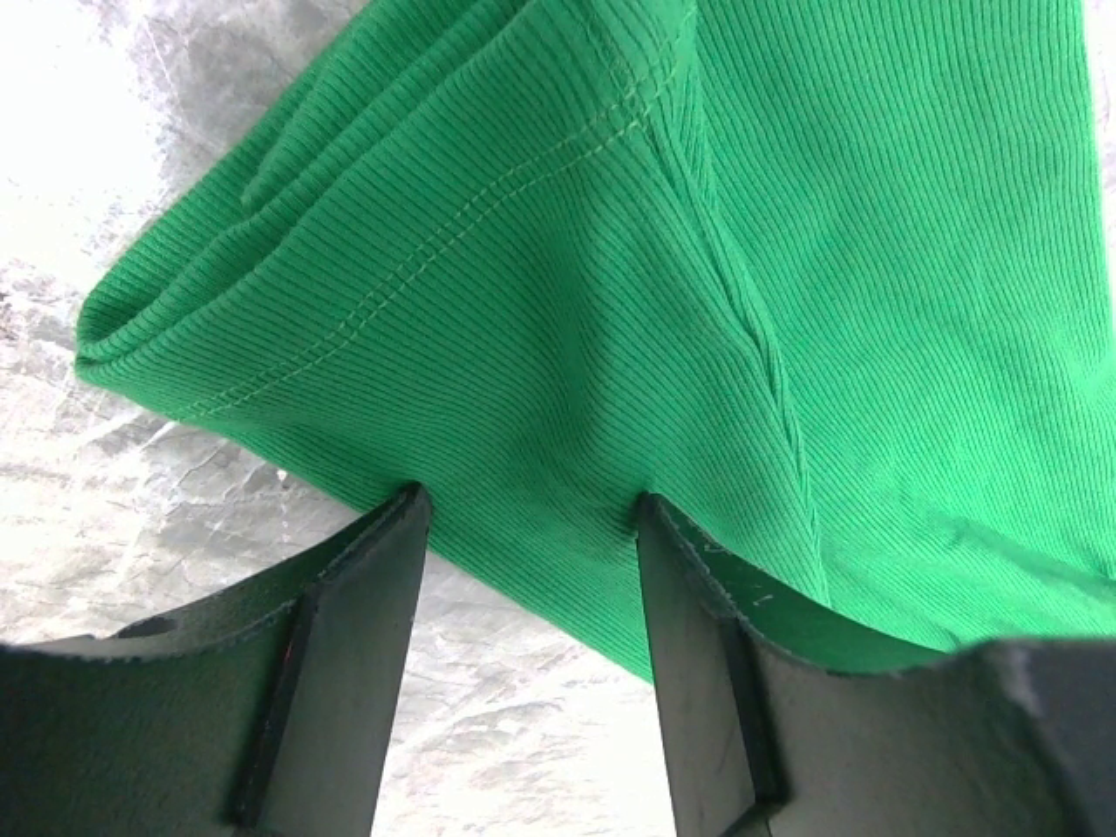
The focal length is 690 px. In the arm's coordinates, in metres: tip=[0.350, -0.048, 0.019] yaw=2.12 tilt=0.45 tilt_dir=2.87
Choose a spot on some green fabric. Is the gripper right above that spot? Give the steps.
Green fabric: at (548, 260)
Going straight down, the gripper lands at: (521, 487)
Error right in the picture ≈ 0.006 m
Error up in the picture ≈ 0.052 m
Picture right, in the arm's axes = (cos(yaw), sin(yaw)) = (cos(2.12), sin(2.12)) = (-0.522, 0.853)
Picture up, in the arm's axes = (-sin(yaw), cos(yaw)) = (-0.853, -0.522)
Move = error right × picture right + error up × picture up = 0.006 × (-0.522, 0.853) + 0.052 × (-0.853, -0.522) = (-0.047, -0.022) m
Target = tip + move = (0.350, -0.048) + (-0.047, -0.022) = (0.303, -0.070) m
Distance to move = √((-0.047)² + (-0.022)²) = 0.052 m
Lined up (within 0.02 m)? 0.052 ≥ 0.02, so no
